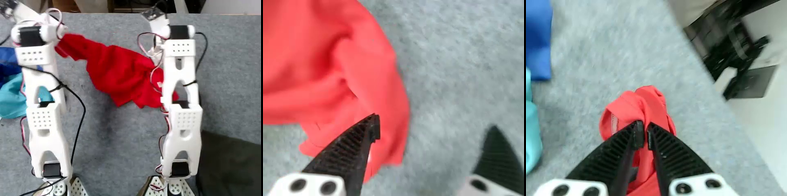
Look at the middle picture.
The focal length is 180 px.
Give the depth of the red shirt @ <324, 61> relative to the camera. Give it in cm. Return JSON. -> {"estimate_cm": 19.2}
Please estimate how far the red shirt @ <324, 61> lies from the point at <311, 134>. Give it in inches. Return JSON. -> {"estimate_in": 3.3}
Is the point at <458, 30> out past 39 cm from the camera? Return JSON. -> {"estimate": false}
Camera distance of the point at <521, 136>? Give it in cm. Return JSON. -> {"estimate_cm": 23.5}
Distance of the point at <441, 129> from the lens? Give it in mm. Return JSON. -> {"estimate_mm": 223}
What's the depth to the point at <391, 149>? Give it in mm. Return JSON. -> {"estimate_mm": 219}
